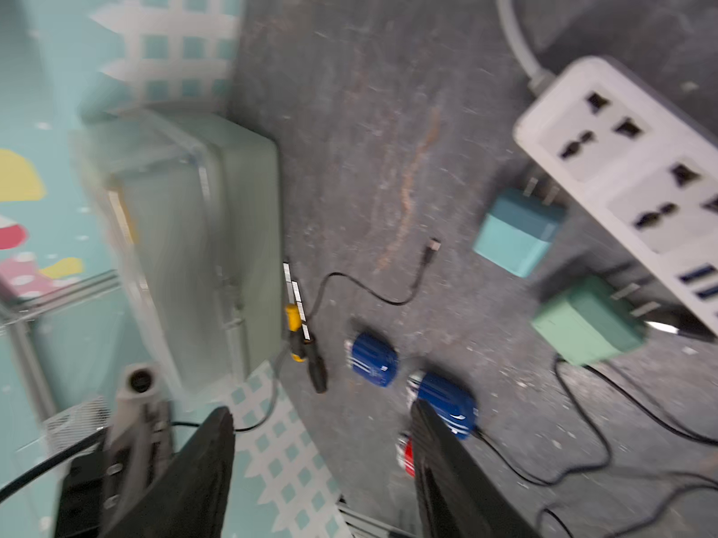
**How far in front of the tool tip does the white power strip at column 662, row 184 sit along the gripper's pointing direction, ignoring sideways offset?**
9 cm

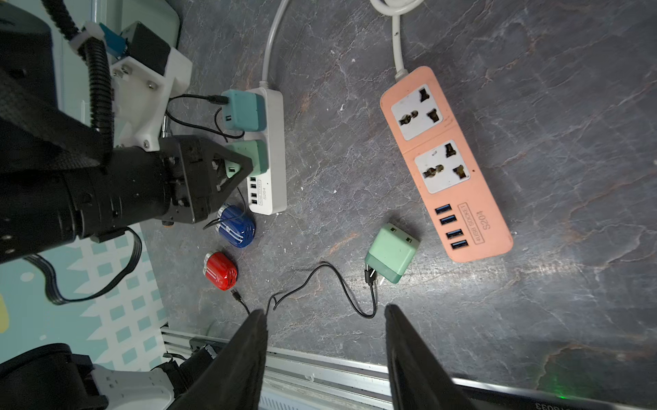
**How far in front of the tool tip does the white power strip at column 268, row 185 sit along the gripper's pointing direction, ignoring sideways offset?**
24 cm

